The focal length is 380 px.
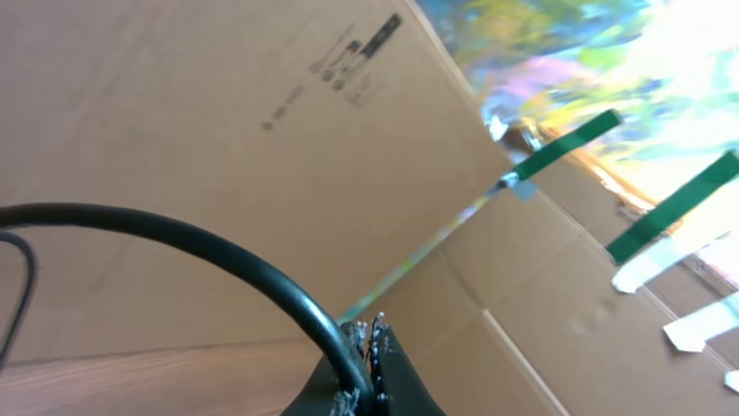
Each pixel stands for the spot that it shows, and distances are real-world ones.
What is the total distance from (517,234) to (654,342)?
35.3cm

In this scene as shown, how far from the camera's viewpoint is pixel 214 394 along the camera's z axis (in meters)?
0.750

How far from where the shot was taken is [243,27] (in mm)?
392

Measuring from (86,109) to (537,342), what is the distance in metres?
0.940

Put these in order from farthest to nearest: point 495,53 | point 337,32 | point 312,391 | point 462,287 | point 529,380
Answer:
point 495,53 > point 462,287 > point 529,380 > point 337,32 > point 312,391

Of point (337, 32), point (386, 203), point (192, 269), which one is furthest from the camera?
point (386, 203)

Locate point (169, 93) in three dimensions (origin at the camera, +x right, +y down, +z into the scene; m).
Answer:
(-0.216, -0.124, 0.400)

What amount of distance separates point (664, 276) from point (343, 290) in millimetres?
726

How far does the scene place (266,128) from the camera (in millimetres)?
500

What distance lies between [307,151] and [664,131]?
2.659ft

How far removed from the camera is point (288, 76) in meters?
0.462

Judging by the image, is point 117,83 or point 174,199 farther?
point 174,199

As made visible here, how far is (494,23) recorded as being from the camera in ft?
3.637

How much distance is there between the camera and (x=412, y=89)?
58.1 cm

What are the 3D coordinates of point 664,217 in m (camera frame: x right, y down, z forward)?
(0.636, 0.020, 0.804)

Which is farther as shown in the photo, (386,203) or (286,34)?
(386,203)

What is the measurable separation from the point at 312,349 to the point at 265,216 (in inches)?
23.38

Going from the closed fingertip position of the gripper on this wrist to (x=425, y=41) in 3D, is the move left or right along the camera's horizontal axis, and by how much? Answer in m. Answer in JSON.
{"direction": "right", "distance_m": 0.078}

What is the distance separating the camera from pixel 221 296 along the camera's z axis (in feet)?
2.349

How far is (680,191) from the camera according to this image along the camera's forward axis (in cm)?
80.0

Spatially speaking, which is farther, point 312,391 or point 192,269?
point 192,269

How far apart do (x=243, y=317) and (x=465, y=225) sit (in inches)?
24.11

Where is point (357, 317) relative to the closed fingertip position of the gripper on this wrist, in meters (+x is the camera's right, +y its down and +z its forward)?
(-0.040, 0.301, 1.064)

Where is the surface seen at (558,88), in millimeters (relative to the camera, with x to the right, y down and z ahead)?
(492, -315, 979)

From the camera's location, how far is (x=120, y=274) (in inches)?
21.37

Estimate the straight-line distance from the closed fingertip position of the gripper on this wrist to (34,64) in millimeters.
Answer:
399

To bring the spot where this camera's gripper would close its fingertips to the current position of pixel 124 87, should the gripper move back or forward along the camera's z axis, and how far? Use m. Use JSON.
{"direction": "forward", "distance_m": 0.276}
